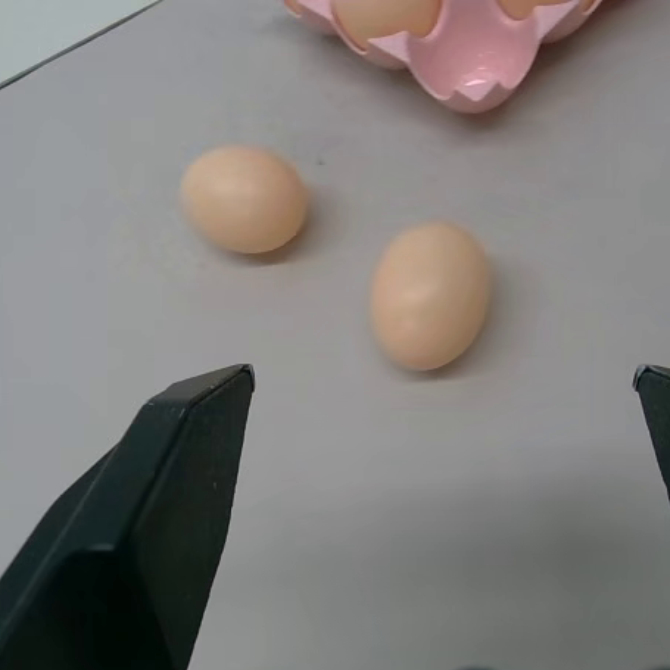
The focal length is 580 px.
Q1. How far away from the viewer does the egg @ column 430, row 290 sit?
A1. 168 mm.

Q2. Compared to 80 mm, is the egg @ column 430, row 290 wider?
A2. Nope.

